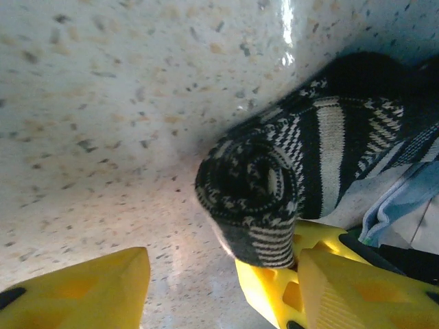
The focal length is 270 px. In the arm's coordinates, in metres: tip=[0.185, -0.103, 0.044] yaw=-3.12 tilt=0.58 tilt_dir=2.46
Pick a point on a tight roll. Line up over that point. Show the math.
Tight roll: pixel (250, 192)
Going straight down, the gripper lands at: (186, 188)
Gap right in the picture ≈ 0.015 m
Gap up in the picture ≈ 0.019 m
Picture right, in the arm's axes = (cos(yaw), sin(yaw)) = (cos(-3.12), sin(-3.12)) = (-1.000, -0.022)
Picture up, in the arm's axes = (-sin(yaw), cos(yaw)) = (0.022, -1.000)
Move = gap right · picture right + gap up · picture up = 0.015 · (-1.000, -0.022) + 0.019 · (0.022, -1.000) = (-0.015, -0.019) m
New position = tip + move = (0.185, -0.103) + (-0.015, -0.019) = (0.170, -0.122) m
Distance to move = √((-0.015)² + (-0.019)²) = 0.024 m
Lined up before moving (within 0.02 m)? 0.024 ≥ 0.02, so no
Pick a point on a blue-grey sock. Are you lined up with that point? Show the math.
Blue-grey sock: pixel (404, 199)
Going straight down, the gripper lands at: (186, 188)
Gap right in the picture ≈ 0.200 m
Gap up in the picture ≈ -0.116 m
Picture right, in the arm's axes = (cos(yaw), sin(yaw)) = (cos(-3.12), sin(-3.12)) = (-1.000, -0.022)
Picture up, in the arm's axes = (-sin(yaw), cos(yaw)) = (0.022, -1.000)
Move = gap right · picture right + gap up · picture up = 0.200 · (-1.000, -0.022) + (-0.116) · (0.022, -1.000) = (-0.203, 0.112) m
New position = tip + move = (0.185, -0.103) + (-0.203, 0.112) = (-0.018, 0.009) m
Distance to move = √((-0.203)² + 0.112²) = 0.232 m
Lined up (within 0.02 m)? 0.232 ≥ 0.02, so no
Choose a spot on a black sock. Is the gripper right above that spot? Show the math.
Black sock: pixel (309, 147)
Going straight down, the gripper lands at: (186, 188)
Gap right in the picture ≈ 0.052 m
Gap up in the picture ≈ 0.012 m
Picture right, in the arm's axes = (cos(yaw), sin(yaw)) = (cos(-3.12), sin(-3.12)) = (-1.000, -0.022)
Picture up, in the arm's axes = (-sin(yaw), cos(yaw)) = (0.022, -1.000)
Move = gap right · picture right + gap up · picture up = 0.052 · (-1.000, -0.022) + 0.012 · (0.022, -1.000) = (-0.052, -0.013) m
New position = tip + move = (0.185, -0.103) + (-0.052, -0.013) = (0.133, -0.116) m
Distance to move = √((-0.052)² + (-0.013)²) = 0.054 m
Lined up (within 0.02 m)? 0.054 ≥ 0.02, so no
